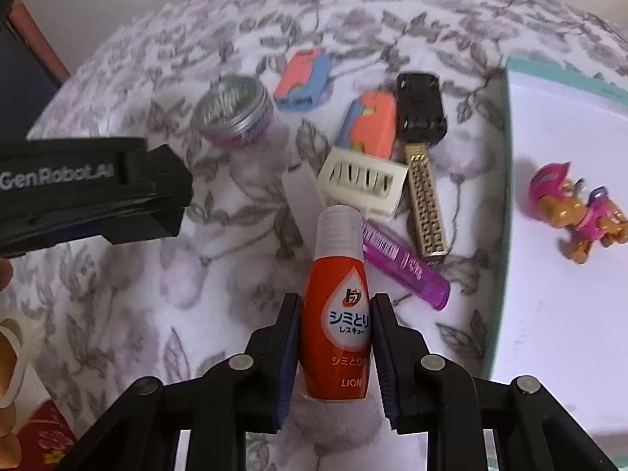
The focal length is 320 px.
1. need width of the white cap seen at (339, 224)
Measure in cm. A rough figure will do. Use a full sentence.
The width across the white cap seen at (339, 224) works out to 2 centimeters.
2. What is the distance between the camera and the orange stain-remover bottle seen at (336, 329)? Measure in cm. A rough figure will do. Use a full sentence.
Looking through the camera, the orange stain-remover bottle seen at (336, 329) is about 10 centimeters away.
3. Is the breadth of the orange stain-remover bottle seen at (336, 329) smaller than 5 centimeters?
yes
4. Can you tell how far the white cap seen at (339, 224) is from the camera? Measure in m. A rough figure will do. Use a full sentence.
The estimated depth of the white cap seen at (339, 224) from the camera is 0.12 meters.
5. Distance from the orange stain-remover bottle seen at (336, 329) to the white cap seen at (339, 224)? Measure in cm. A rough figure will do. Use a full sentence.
The vector from the white cap seen at (339, 224) to the orange stain-remover bottle seen at (336, 329) has a length of 4 centimeters.
